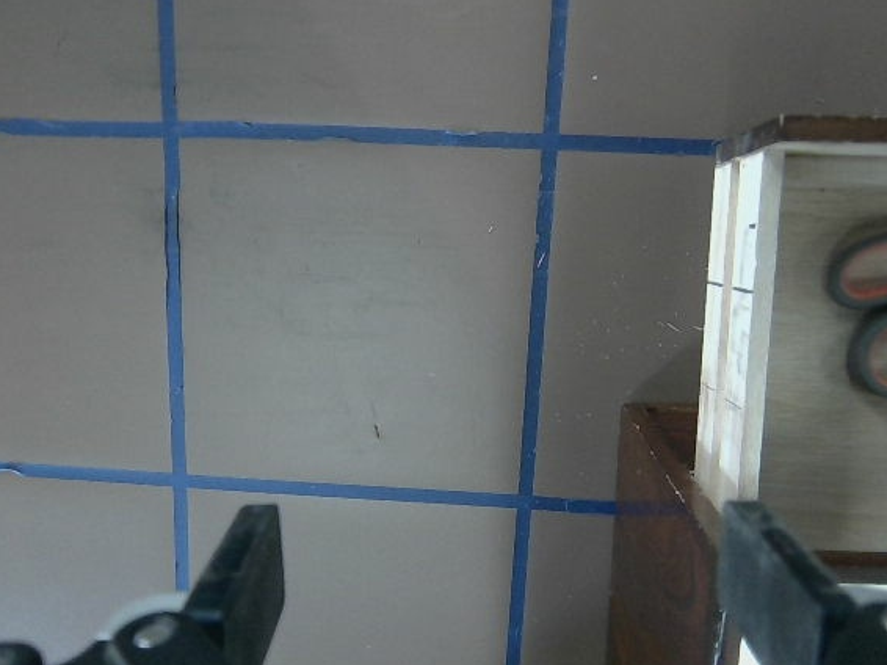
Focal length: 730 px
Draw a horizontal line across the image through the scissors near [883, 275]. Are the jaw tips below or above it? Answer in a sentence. The jaw tips appear below the scissors near [883, 275] in the image.
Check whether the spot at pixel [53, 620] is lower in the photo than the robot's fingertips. Yes.
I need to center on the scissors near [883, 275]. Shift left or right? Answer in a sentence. Relative to my fingers, the scissors near [883, 275] is on my right.
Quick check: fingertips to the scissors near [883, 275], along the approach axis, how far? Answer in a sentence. The forward distance from the fingertips along the gripper's pointing direction to the scissors near [883, 275] is 7.4 inches.
